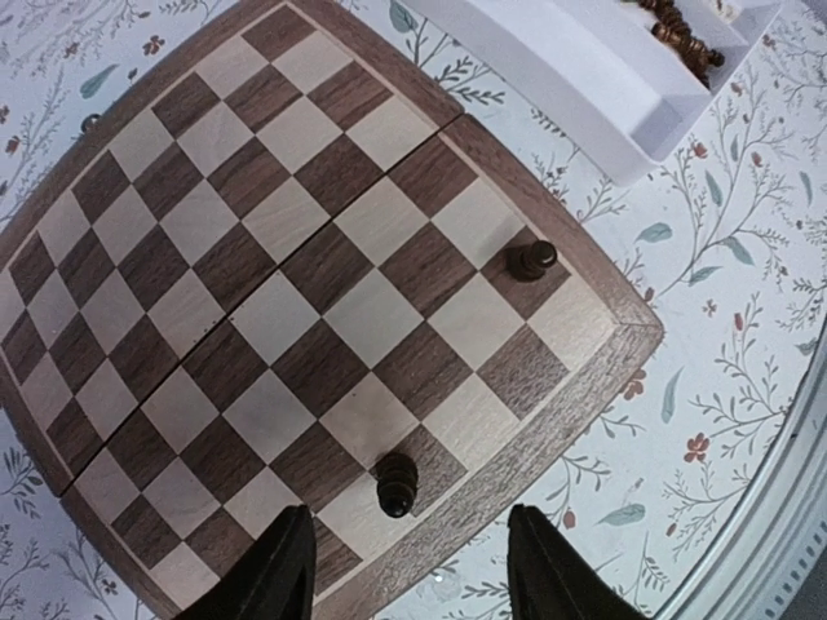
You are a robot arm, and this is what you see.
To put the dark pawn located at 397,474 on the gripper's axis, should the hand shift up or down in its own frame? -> Down
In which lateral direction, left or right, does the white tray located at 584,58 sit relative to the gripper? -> Right
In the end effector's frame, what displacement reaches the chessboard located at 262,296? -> Left: 6.3 centimeters, up: 1.3 centimeters, forward: 10.0 centimeters
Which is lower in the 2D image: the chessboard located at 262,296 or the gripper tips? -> The gripper tips
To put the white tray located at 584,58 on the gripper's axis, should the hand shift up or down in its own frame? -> Up
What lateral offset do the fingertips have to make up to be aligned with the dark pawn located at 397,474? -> Left: 0.5 centimeters
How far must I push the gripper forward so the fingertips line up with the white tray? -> About 20.5 centimeters
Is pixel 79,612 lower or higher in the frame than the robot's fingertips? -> Lower
